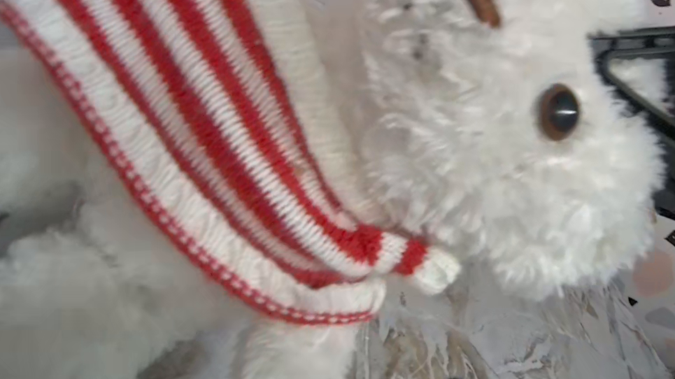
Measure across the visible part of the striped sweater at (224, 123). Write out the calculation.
Real size ≈ 6.8 cm
Edge pixels: (130, 192), (317, 56)
Size in the image = √((317 − 130)² + (192 − 56)²) = 231 px
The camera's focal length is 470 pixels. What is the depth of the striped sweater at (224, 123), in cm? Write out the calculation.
Depth = focal length × real size / size in the image = 470 × 6.8 / 231 = 13.8 cm
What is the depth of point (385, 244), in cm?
15.6
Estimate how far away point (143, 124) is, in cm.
14.4
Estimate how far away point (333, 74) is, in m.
0.152
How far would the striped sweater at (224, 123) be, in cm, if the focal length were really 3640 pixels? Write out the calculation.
Depth = focal length × real size / size in the image = 3640 × 6.8 / 231 = 107.2 cm
